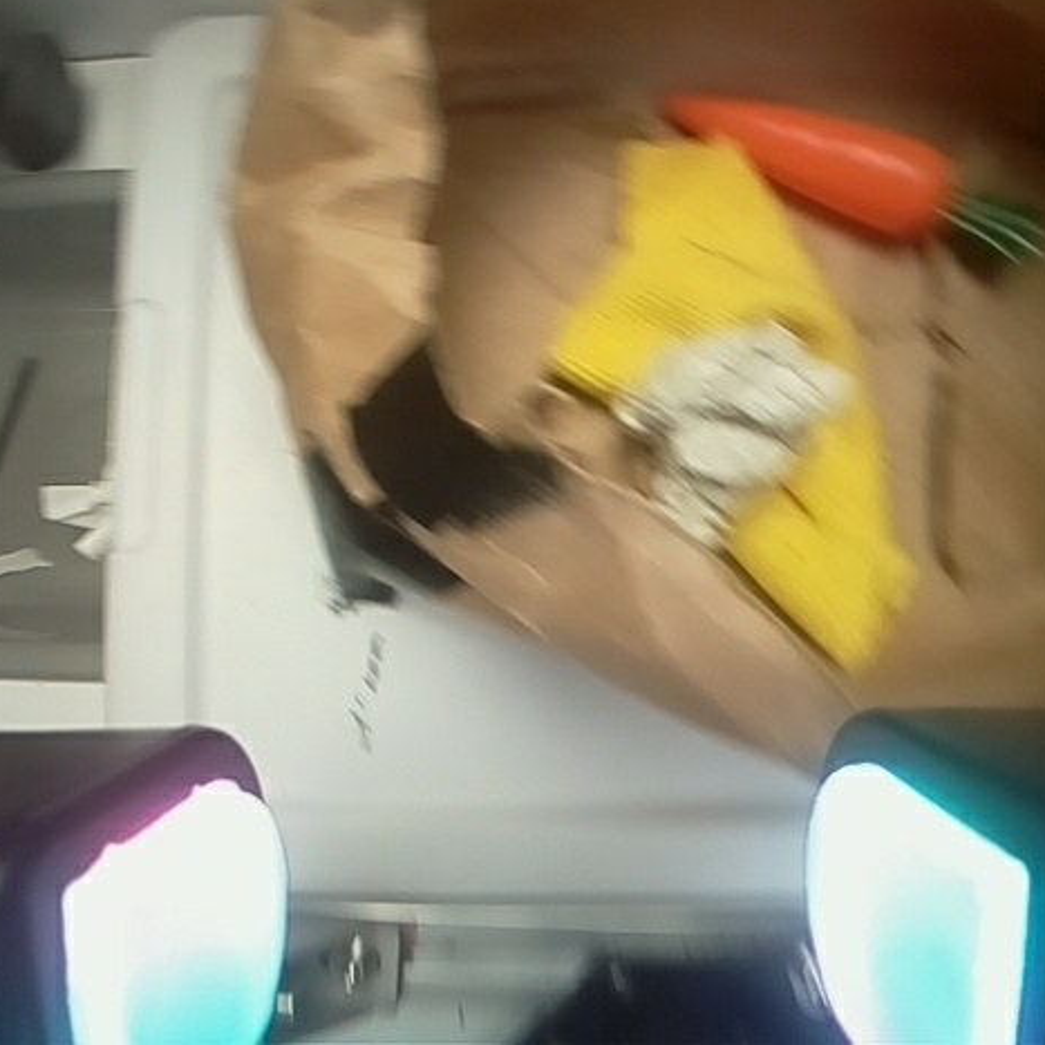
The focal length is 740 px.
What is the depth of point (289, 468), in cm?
24.0
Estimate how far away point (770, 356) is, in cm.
20.5
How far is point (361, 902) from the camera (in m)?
0.22
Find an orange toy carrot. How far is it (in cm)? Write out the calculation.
Pixel: (887, 182)
Edges: (838, 211), (875, 129)
Span in pixels = sqrt((875 - 838)^2 + (211 - 129)^2) = 90 px
True span: about 2.9 cm
Depth = focal length * true span / span in pixels = 740 * 2.9 / 90 = 23.8 cm
